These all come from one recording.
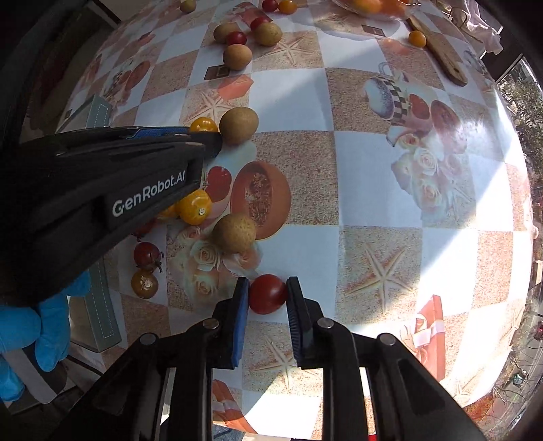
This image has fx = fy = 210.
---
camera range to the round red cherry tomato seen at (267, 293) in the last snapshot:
110 mm
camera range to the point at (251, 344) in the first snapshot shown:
134 mm
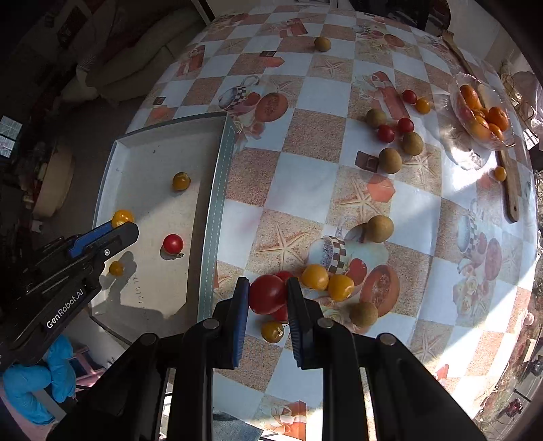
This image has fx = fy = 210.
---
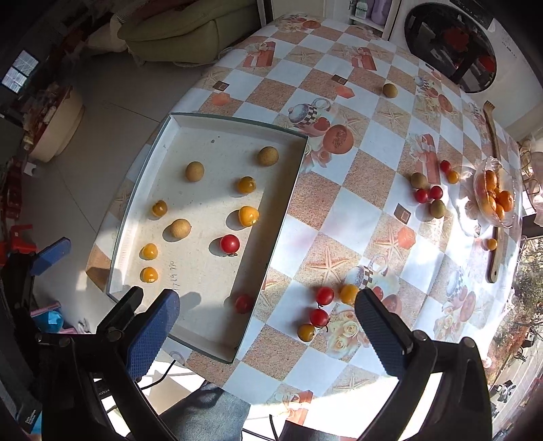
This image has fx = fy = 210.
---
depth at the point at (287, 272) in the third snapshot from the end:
132 mm
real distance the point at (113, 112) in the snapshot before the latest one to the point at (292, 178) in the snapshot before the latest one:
1978 mm
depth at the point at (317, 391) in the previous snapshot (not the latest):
171 mm
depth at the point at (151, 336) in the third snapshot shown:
75 mm
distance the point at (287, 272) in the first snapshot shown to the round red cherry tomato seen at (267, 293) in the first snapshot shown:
26 mm
